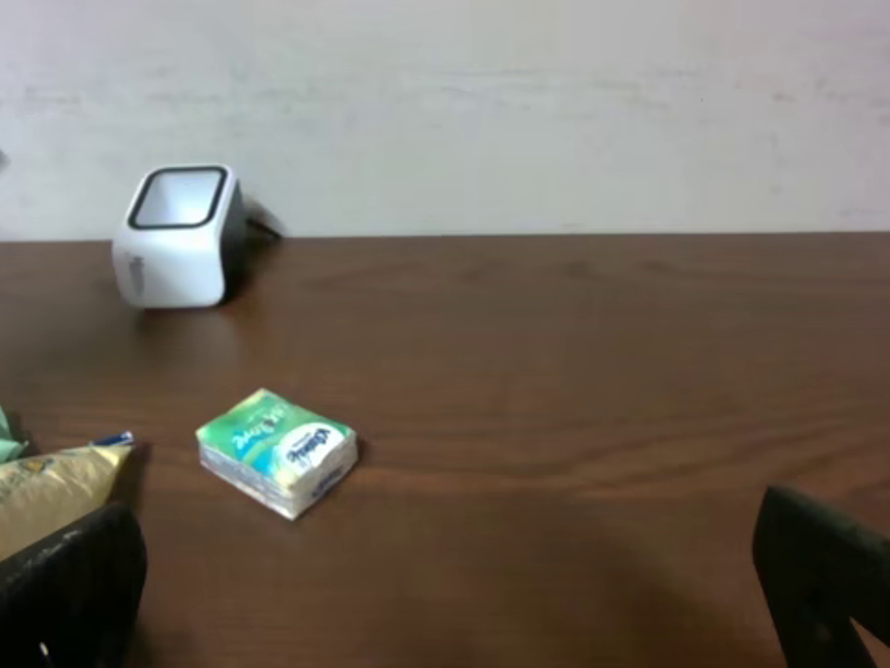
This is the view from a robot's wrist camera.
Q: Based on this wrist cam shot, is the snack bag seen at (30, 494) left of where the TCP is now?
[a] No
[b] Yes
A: [b]
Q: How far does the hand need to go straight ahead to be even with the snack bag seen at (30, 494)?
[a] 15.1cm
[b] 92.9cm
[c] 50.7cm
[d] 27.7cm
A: [a]
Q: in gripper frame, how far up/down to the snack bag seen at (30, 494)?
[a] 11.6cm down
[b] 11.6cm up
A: [a]
